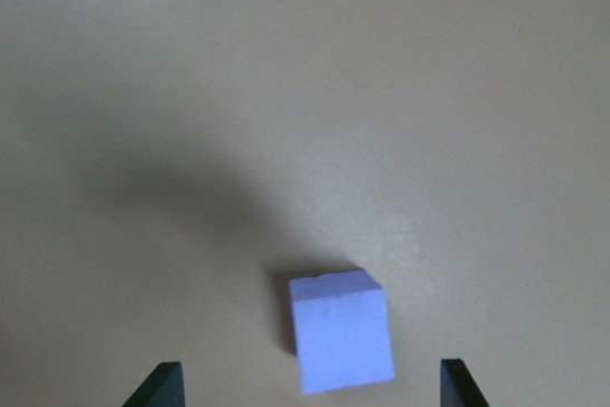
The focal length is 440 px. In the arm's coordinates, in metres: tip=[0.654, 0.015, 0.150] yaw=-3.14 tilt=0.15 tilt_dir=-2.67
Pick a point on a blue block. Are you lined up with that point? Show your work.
Blue block: pixel (337, 307)
Spot straight below the gripper: (298, 293)
Error right in the picture ≈ 0.024 m
Error up in the picture ≈ -0.008 m
Picture right, in the arm's axes = (cos(yaw), sin(yaw)) = (cos(-3.14), sin(-3.14)) = (-1.000, -0.002)
Picture up, in the arm's axes = (-sin(yaw), cos(yaw)) = (0.002, -1.000)
Move = error right · picture right + error up · picture up = 0.024 · (-1.000, -0.002) + (-0.008) · (0.002, -1.000) = (-0.024, 0.008) m
Goal = tip + move = (0.654, 0.015) + (-0.024, 0.008) = (0.630, 0.023) m
Distance to move = √((-0.024)² + 0.008²) = 0.025 m
Lined up (within 0.02 m)? 0.025 ≥ 0.02, so no
